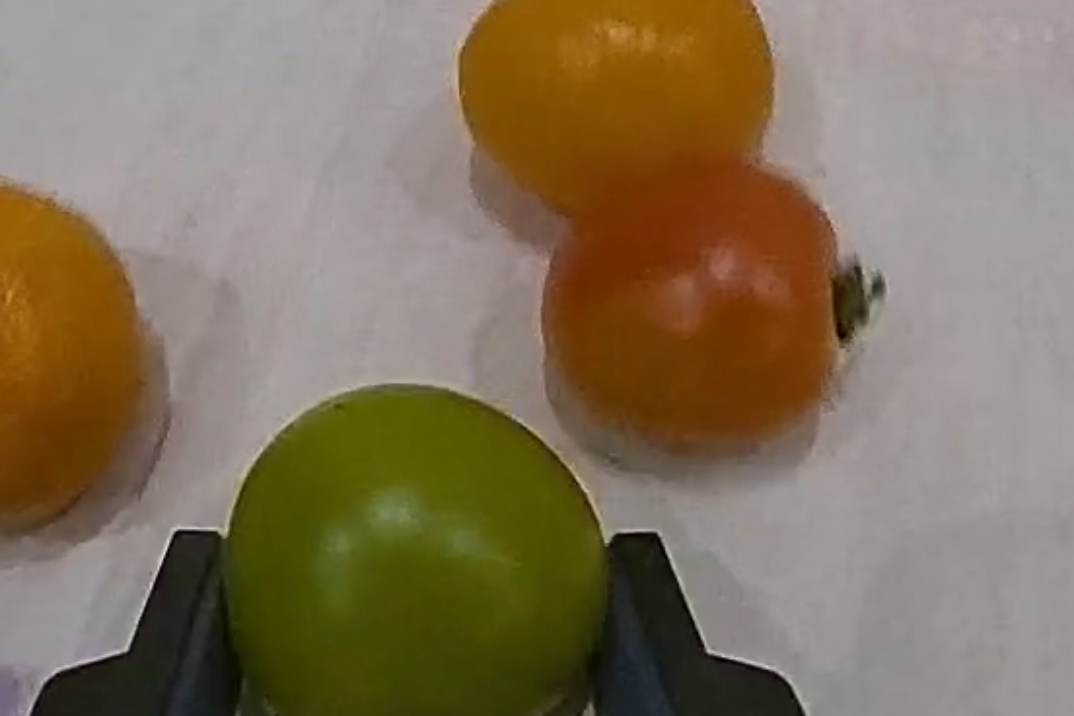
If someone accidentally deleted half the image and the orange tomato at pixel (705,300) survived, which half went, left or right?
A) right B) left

B

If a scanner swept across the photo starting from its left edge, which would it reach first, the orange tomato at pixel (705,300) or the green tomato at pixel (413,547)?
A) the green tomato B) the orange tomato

A

